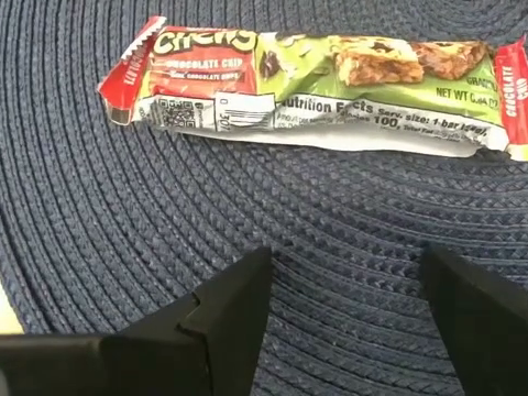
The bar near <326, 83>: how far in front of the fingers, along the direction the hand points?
That'd be 1.3 cm.
